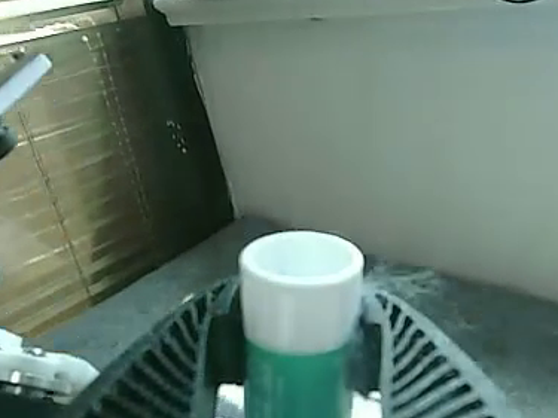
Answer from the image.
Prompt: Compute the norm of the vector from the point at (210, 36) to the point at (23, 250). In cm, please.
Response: Just about 29.1 centimeters.

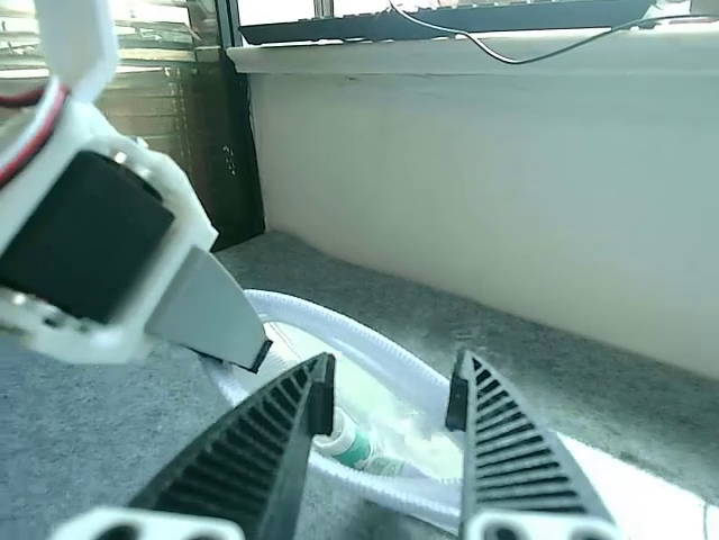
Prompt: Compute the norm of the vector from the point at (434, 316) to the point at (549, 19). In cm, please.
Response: Just about 29.5 centimeters.

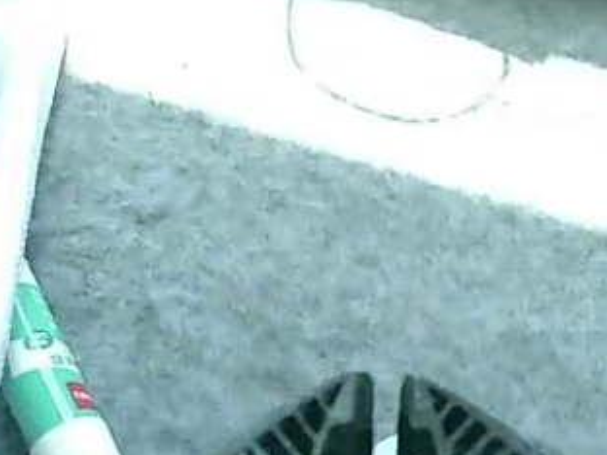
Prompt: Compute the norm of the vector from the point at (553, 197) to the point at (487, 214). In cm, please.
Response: Just about 2.9 centimeters.

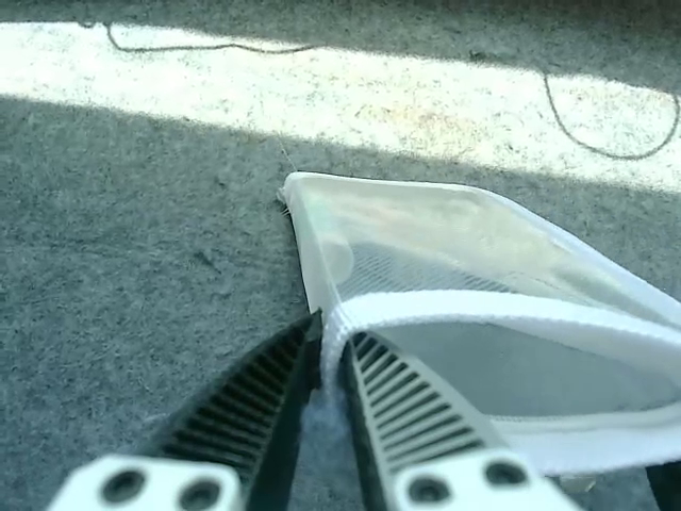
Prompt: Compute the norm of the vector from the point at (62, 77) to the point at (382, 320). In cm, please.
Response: Just about 31.9 centimeters.

